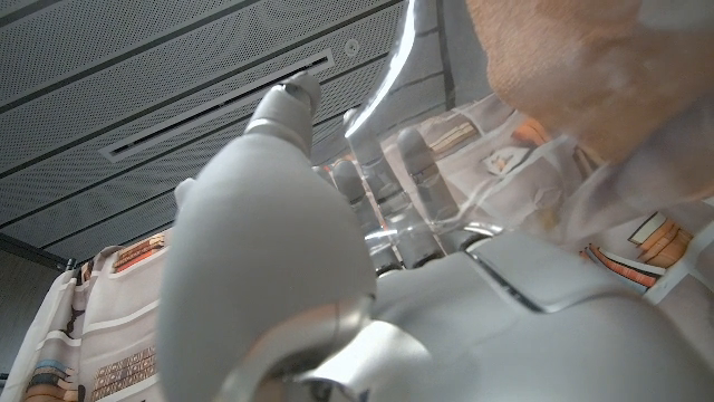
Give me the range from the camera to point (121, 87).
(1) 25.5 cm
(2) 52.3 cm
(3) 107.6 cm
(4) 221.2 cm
(3) 107.6 cm

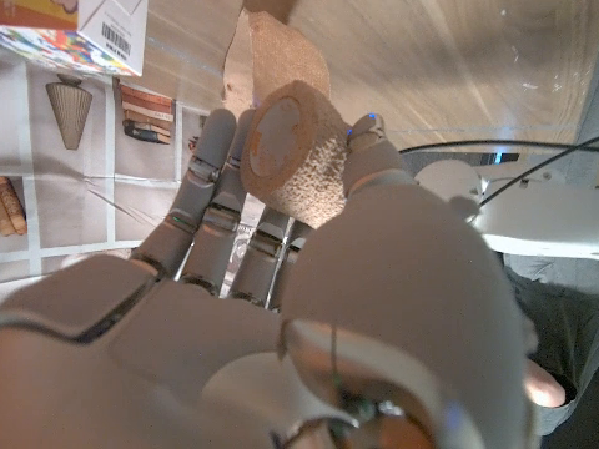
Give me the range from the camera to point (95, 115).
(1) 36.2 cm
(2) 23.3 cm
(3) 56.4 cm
(3) 56.4 cm

